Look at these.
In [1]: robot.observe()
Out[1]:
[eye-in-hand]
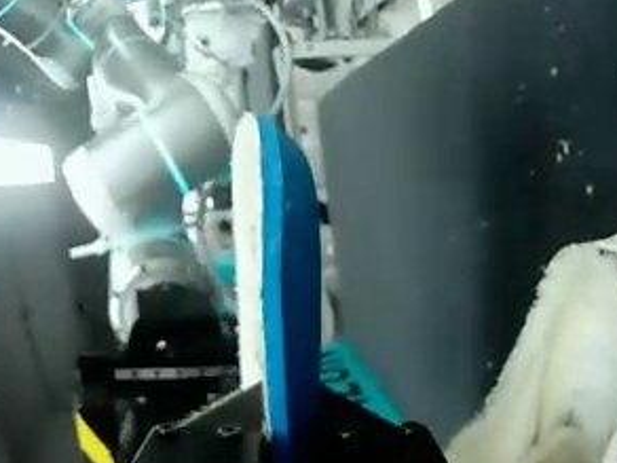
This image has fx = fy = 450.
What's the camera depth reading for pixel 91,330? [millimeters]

about 4947 millimetres

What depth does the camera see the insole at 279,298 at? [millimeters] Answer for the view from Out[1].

about 85 millimetres

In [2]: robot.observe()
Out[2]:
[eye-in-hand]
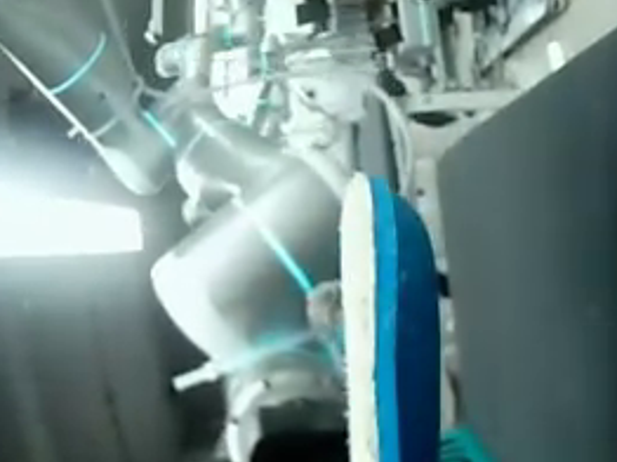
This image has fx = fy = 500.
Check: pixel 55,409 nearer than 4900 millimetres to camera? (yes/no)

yes

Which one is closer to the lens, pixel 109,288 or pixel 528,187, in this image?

pixel 528,187

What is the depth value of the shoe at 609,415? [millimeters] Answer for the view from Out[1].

about 138 millimetres

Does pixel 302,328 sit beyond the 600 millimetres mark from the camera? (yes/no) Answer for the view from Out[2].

no

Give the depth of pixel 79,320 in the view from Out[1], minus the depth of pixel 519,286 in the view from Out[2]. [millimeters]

4231 millimetres

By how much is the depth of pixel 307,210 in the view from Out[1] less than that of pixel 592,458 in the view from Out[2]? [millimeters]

197 millimetres

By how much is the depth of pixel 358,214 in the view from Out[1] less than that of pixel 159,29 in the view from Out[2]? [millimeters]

1273 millimetres

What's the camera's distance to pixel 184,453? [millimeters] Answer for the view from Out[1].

about 78 millimetres

